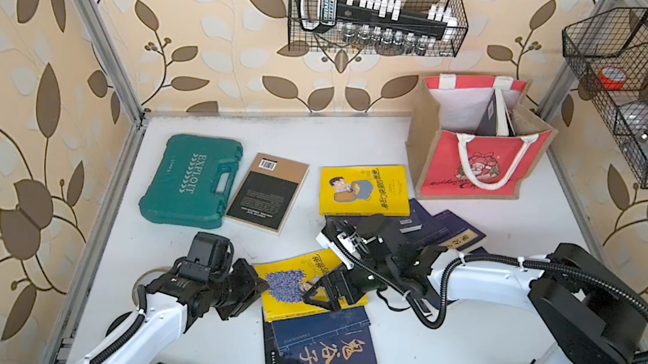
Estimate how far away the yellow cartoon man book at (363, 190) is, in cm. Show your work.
True size: about 21.2 cm
Endpoints: (319, 190), (407, 190)
Size in the image = 407 - 319 = 88 px
Focal length: about 430 px
Depth = focal length * true size / size in the image = 430 * 21.2 / 88 = 103.6 cm
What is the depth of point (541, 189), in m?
1.052
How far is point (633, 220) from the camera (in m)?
0.921
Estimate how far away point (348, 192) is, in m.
1.021
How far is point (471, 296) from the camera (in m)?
0.587
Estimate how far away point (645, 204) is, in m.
0.883
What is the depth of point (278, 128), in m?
1.203
